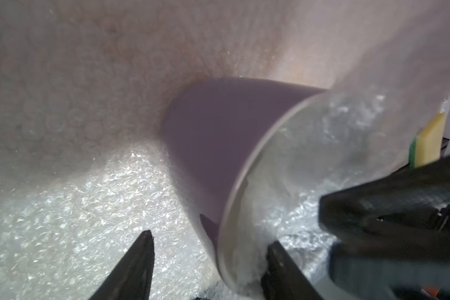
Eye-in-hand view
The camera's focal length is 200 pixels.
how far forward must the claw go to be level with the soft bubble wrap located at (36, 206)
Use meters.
approximately 0.023 m
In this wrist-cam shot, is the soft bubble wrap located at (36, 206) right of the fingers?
no
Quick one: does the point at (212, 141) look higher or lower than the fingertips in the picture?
higher
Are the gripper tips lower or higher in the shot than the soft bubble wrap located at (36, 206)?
lower
